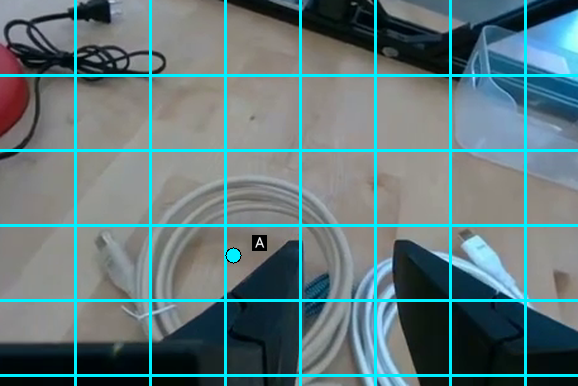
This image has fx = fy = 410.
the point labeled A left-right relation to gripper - left
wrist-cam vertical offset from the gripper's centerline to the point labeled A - 93 mm down
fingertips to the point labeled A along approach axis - 161 mm
